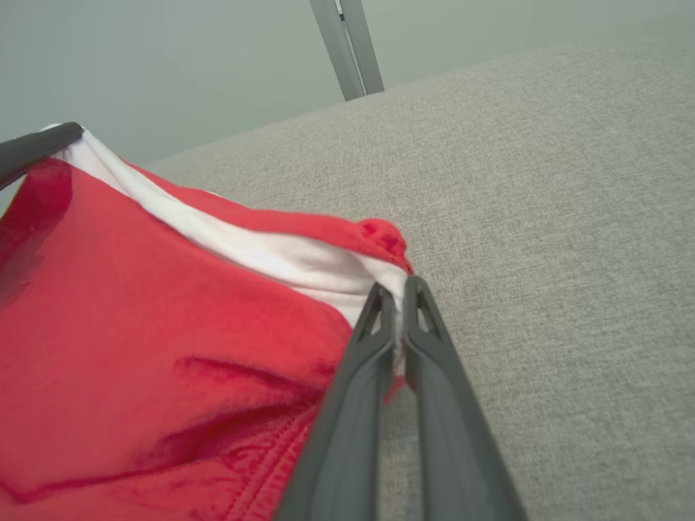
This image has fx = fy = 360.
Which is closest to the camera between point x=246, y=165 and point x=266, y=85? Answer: Point x=246, y=165 is the nearer one.
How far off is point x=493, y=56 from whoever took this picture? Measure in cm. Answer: It's 57.6 cm away.
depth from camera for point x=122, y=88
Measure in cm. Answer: Its depth is about 64.4 cm.
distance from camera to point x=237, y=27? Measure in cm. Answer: 57.0 cm, roughly.
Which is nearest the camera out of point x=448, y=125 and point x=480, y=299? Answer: Point x=480, y=299, by the look of it.
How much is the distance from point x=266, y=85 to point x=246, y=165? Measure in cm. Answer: Best guess: 41.1 cm.
